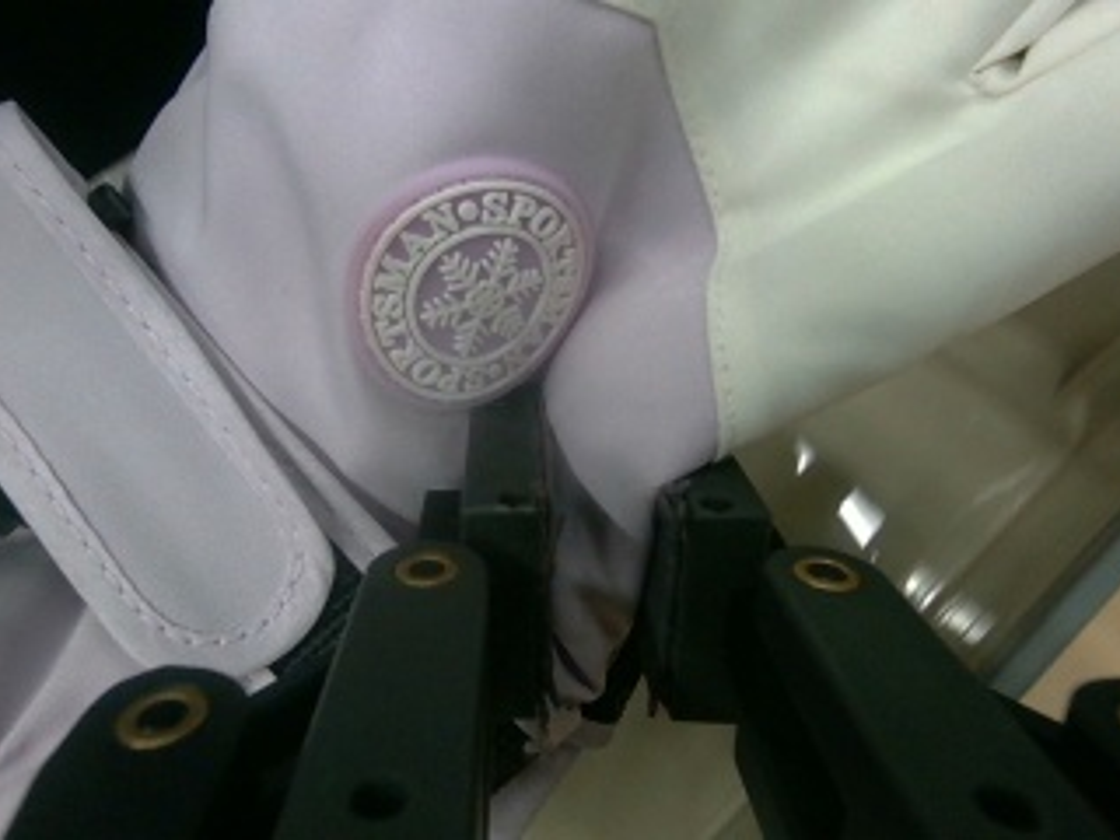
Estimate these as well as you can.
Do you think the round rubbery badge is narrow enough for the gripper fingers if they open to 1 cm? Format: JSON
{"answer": false}

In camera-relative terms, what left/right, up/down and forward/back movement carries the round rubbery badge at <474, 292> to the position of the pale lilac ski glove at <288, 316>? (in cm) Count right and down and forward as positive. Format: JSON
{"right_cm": -1.9, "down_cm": 0.2, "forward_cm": 0.1}

